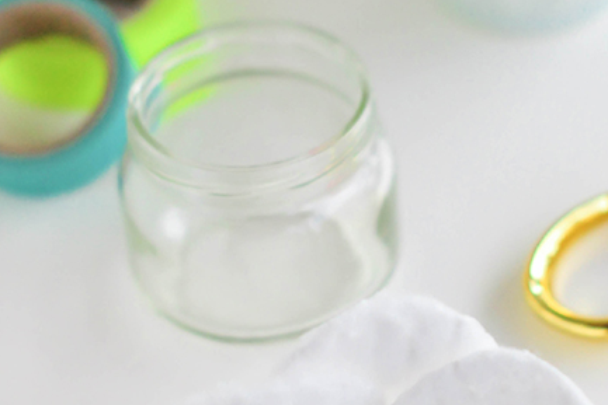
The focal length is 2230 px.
1. how wide the glass jar @ 257,180 is, in cm?
about 6.2 cm
2. How much distance separates the camera from the glass jar @ 257,180, in cm?
about 49.2 cm
